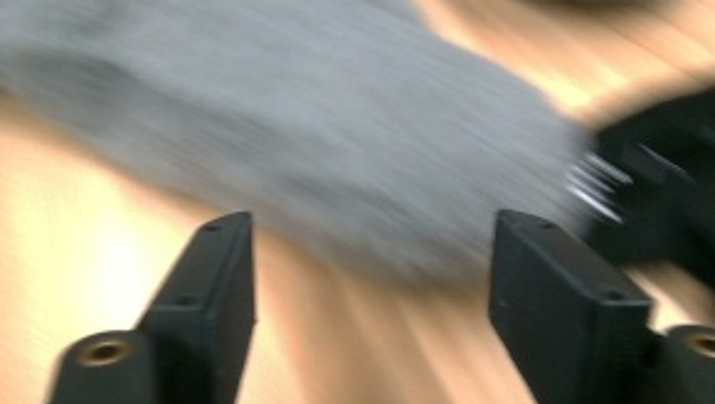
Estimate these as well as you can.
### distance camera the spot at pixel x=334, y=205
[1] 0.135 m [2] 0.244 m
1

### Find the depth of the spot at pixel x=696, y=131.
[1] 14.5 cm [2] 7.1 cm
1

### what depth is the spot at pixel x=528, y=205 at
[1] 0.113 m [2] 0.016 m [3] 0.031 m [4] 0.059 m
1

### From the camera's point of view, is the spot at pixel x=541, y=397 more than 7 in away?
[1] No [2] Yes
1

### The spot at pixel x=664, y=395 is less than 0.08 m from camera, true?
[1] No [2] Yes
2

